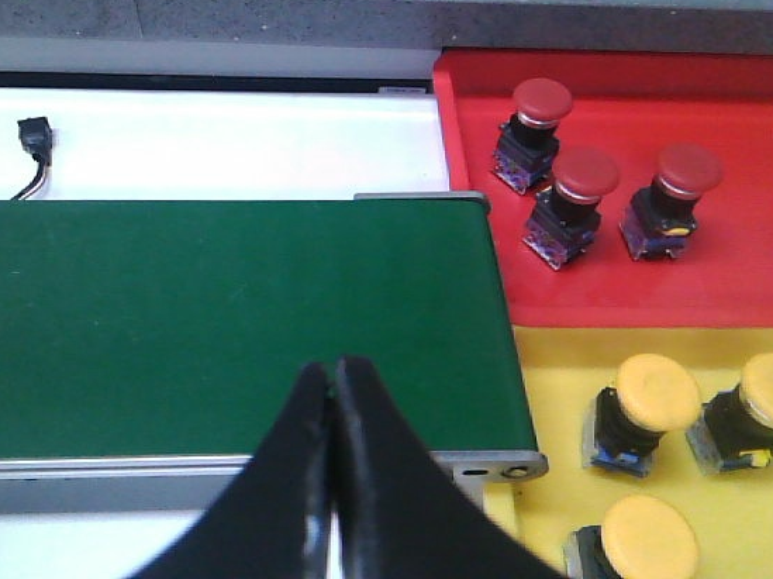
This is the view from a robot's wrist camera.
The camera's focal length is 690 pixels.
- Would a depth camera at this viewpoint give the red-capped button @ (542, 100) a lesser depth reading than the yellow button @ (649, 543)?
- no
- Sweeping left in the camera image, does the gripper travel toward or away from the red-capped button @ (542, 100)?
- away from
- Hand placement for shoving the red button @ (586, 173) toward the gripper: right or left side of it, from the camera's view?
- right
